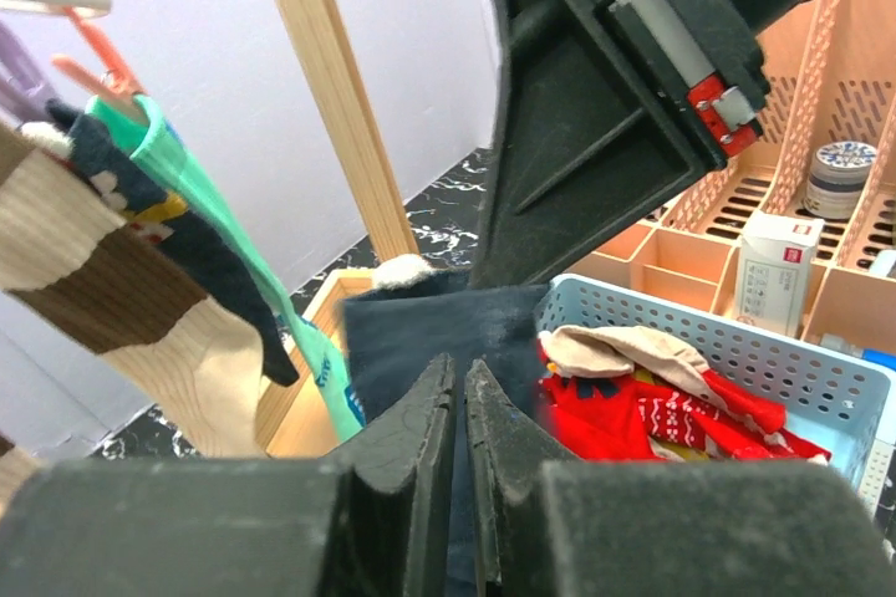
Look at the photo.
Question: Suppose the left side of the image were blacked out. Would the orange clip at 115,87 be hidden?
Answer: Yes.

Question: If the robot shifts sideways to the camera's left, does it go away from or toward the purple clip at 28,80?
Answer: Toward.

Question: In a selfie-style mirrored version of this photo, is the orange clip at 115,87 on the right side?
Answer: Yes.

